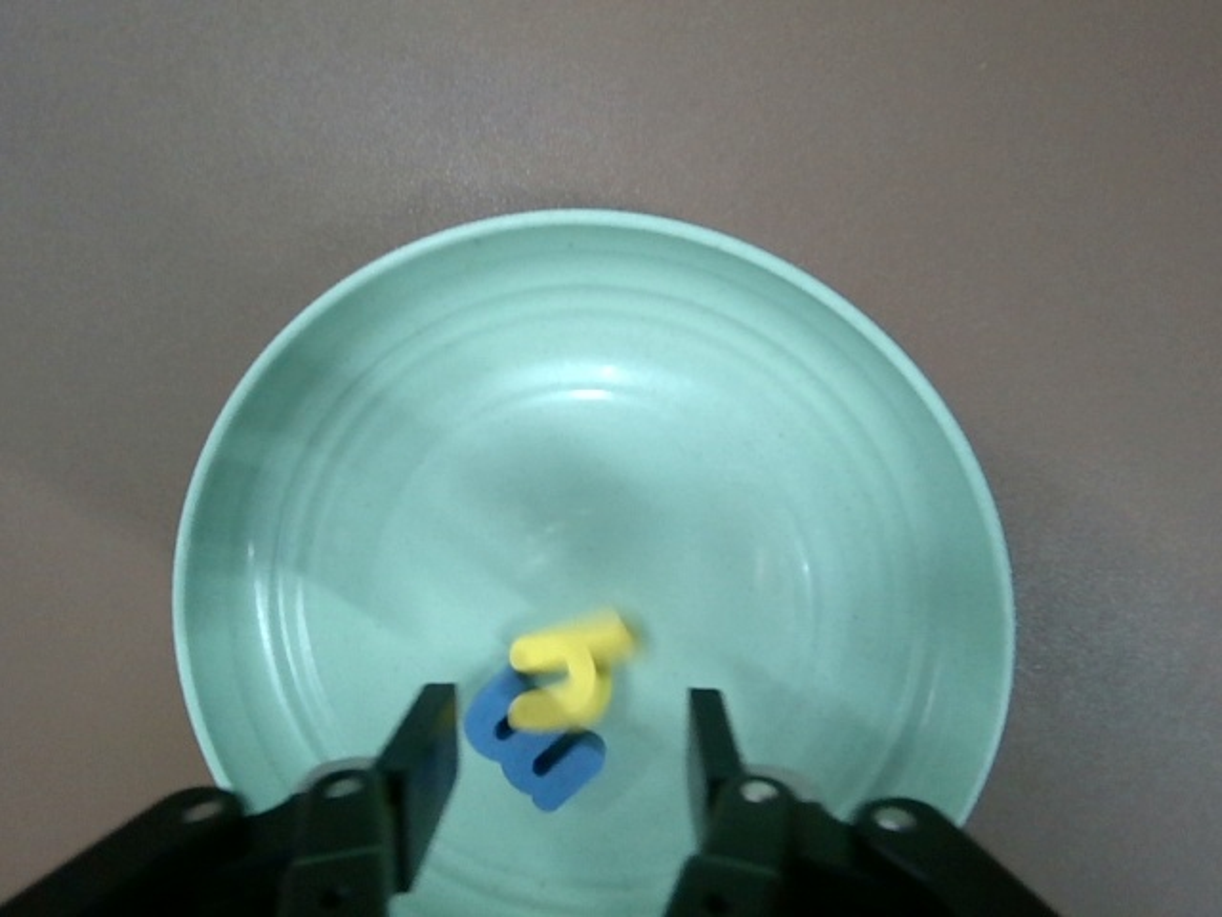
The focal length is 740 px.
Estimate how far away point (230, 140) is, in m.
0.190
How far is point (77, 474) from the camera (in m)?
0.207
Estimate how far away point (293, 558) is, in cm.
19.5
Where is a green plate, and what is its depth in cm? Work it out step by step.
Location: (802, 459)
Edges: (174, 563), (1009, 563)
Size in pixels = 1009 - 174 = 835 px
True size: about 19.5 cm
Depth = focal length * true size / size in pixels = 740 * 19.5 / 835 = 17.3 cm
